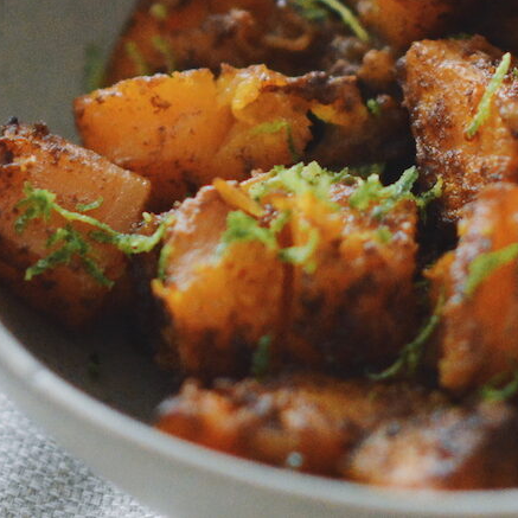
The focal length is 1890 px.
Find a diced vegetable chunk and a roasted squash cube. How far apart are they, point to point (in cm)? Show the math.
Diced vegetable chunk: pixel (224, 125), depth ≈ 21.5 cm
Roasted squash cube: pixel (289, 273), depth ≈ 18.9 cm
Gap across the image ≈ 1.6 cm
Depth gap = 21.5 − 18.9 = 2.6 cm
Total distance = √(gap across the image² + depth gap²) = √(1.6² + 2.6²) = 3.1 cm
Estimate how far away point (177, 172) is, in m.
0.215
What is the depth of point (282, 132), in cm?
21.3
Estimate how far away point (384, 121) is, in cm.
21.7
